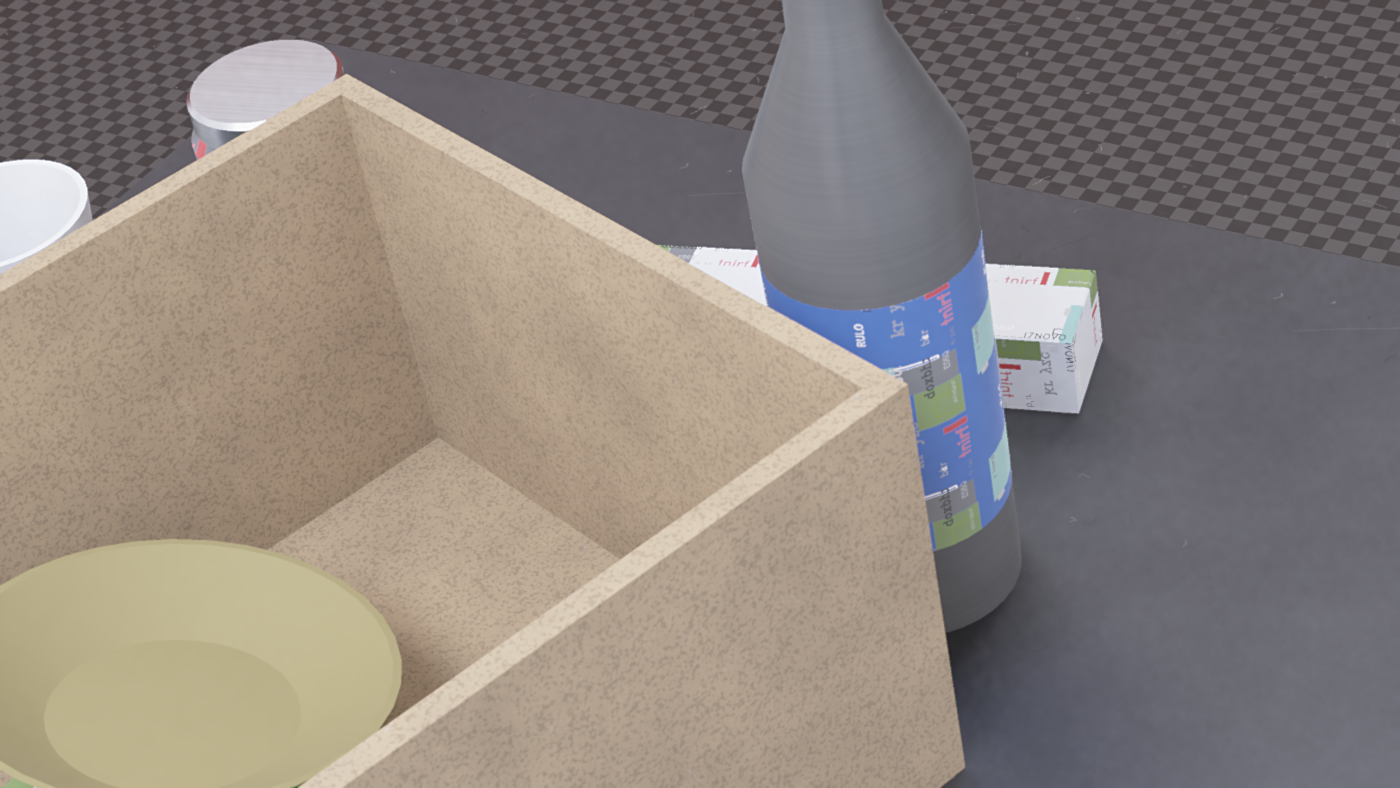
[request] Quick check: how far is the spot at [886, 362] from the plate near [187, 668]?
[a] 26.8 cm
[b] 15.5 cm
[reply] a
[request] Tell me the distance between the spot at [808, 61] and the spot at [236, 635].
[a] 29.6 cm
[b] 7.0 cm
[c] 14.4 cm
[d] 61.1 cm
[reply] a
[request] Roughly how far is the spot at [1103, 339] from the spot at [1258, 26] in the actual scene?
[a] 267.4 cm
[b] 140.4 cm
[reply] b
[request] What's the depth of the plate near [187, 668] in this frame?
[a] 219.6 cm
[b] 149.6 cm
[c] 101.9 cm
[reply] c
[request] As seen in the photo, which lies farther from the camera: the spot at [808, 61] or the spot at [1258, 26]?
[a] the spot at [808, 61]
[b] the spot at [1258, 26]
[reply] b
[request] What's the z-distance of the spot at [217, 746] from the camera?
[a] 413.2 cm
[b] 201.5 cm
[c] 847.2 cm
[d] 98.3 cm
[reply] d
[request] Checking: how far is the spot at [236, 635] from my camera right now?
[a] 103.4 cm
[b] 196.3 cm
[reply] a
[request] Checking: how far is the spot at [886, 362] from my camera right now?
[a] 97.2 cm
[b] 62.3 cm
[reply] a
